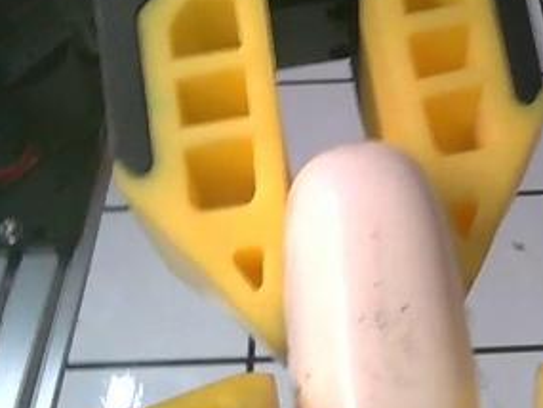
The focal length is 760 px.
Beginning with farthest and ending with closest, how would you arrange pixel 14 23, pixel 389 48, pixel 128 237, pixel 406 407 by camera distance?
pixel 128 237, pixel 14 23, pixel 389 48, pixel 406 407

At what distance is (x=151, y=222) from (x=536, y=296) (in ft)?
1.112

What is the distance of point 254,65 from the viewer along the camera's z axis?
0.117 meters

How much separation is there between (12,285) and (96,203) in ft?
0.216

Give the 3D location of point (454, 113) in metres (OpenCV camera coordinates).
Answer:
(0.029, -0.015, 0.118)

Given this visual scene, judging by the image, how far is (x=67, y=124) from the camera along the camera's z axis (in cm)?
48.4

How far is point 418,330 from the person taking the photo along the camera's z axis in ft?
0.285

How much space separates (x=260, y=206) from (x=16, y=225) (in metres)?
0.380

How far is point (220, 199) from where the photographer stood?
124 mm

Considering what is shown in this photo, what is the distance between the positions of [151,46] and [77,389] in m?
0.335

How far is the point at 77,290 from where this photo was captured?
45.5cm

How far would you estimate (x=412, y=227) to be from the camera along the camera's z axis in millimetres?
92

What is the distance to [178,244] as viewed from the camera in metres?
0.115

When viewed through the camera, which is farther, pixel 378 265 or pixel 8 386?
pixel 8 386

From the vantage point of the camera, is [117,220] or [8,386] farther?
[117,220]

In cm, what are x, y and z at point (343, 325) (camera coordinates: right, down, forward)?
(0.9, 1.4, 8.8)

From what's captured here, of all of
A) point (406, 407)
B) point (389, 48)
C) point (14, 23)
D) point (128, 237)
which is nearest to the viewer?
point (406, 407)

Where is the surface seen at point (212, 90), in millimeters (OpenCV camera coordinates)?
(-9, -18, 119)

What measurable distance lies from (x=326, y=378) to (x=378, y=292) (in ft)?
0.037

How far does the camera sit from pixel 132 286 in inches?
17.72

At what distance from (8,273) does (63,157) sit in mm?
78

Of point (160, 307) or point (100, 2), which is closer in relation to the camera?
point (100, 2)

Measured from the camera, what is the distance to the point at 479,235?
113mm
